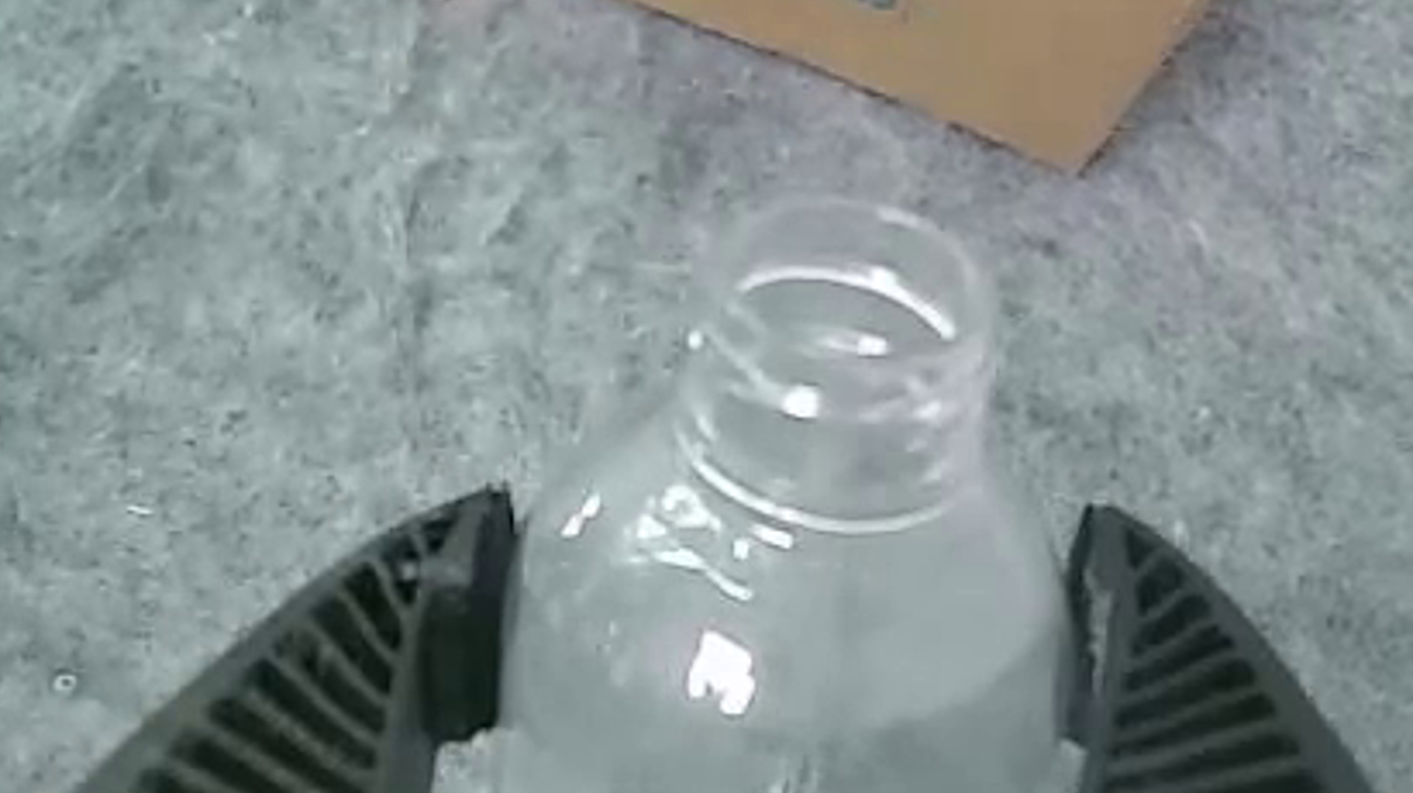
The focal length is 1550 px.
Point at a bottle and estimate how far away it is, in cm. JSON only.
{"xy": [777, 743], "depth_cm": 12.8}
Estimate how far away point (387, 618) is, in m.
0.117
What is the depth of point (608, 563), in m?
0.133
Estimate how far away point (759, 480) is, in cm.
13.3
